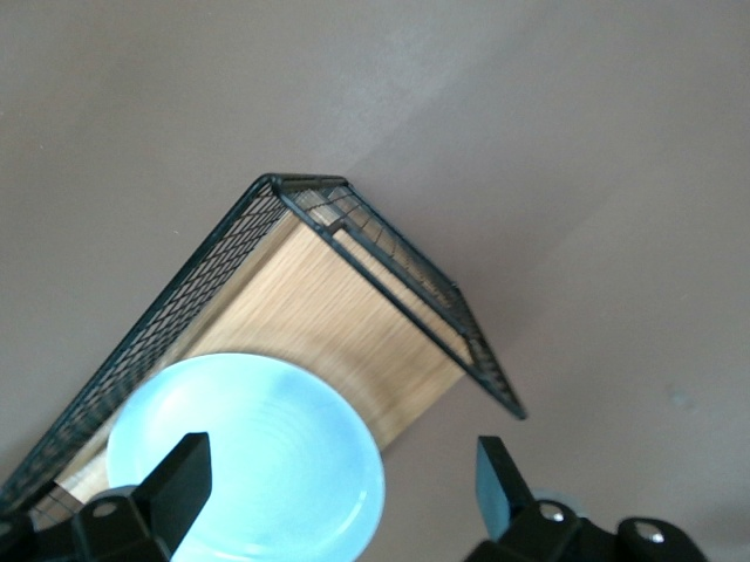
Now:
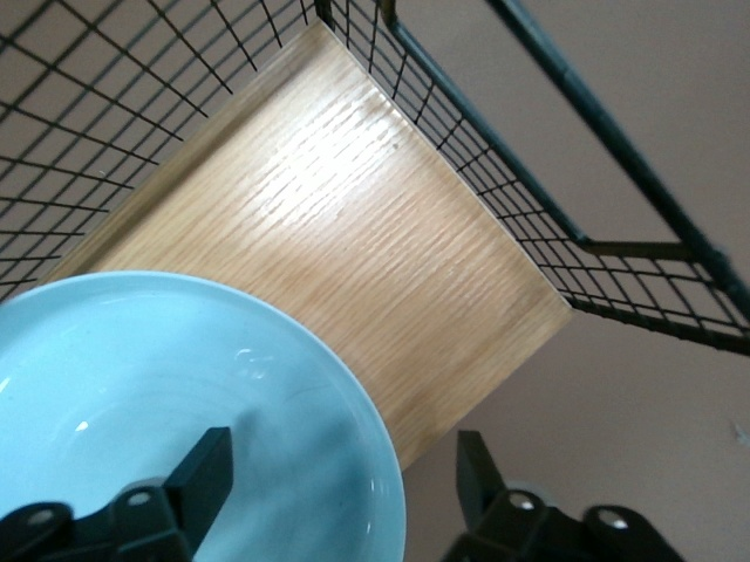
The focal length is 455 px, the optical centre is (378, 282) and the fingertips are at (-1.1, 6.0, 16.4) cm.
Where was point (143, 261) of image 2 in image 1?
[223, 338]
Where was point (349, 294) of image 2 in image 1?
[343, 350]
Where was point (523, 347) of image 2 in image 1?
[448, 379]
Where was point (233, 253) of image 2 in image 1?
[274, 330]
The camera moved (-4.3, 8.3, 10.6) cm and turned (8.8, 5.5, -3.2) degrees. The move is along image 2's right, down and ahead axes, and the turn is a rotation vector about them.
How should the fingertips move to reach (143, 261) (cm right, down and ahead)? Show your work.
Same point in image 1: (223, 338)
Lens distortion: small
Corrected for the turn = (223, 338) rotated by (-8.8, -5.5, 3.2) degrees = (161, 404)
Disparity in y = 404 - 261 = 143 px
Pixels from centre = 404 - 282 = 122 px
Depth = (focal length * move down - pixels from centre * move ahead) / disparity = (455 * 8.3 - 122 * 10.6) / 143 = (3776.5 - 1293.2) / 143 = 2483.3 / 143 = 17.4 cm
Right of the camera = (x - centre x) * depth / focal length = (143 - 378) * 17.4 / 455 = -9.0 cm
Down from the camera = (y - centre y) * depth / focal length = (261 - 282) * 17.4 / 455 = -0.8 cm
Offset = (right, down, depth) - fingertips = (-9.0, -0.8, 17.4) - (-1.1, 6.0, 16.4) = (-7.9, -6.8, 1.0) cm
Is that point where the fingertips would close? no
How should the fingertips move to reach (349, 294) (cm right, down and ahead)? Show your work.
Same point in image 1: (343, 350)
Lens distortion: small
Corrected for the turn = (343, 350) rotated by (-8.8, -5.5, 3.2) degrees = (291, 422)
Disparity in y = 422 - 294 = 128 px
Pixels from centre = 422 - 282 = 140 px
Depth = (focal length * move down - pixels from centre * move ahead) / disparity = (455 * 8.3 - 140 * 10.6) / 128 = (3776.5 - 1484) / 128 = 2292.5 / 128 = 17.9 cm
Right of the camera = (x - centre x) * depth / focal length = (349 - 378) * 17.9 / 455 = -1.1 cm
Down from the camera = (y - centre y) * depth / focal length = (294 - 282) * 17.9 / 455 = 0.5 cm
Offset = (right, down, depth) - fingertips = (-1.1, 0.5, 17.9) - (-1.1, 6.0, 16.4) = (0.0, -5.5, 1.5) cm
Is that point where the fingertips would close? no
